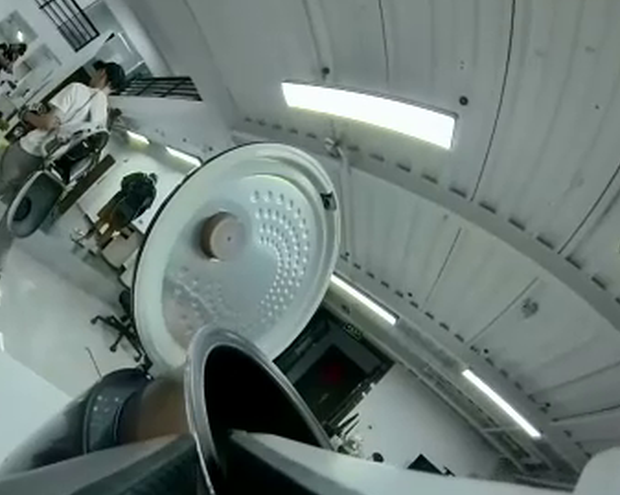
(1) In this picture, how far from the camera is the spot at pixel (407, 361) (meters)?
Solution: 4.6 metres
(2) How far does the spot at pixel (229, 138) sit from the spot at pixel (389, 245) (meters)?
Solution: 2.3 metres
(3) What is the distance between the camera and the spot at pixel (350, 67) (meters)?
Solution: 2.0 metres
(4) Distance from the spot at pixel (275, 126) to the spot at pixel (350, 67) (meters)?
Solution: 1.3 metres
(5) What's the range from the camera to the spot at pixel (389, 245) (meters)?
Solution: 3.4 metres
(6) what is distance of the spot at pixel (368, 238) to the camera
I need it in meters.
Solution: 3.5 metres
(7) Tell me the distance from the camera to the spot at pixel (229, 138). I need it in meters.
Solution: 3.4 metres
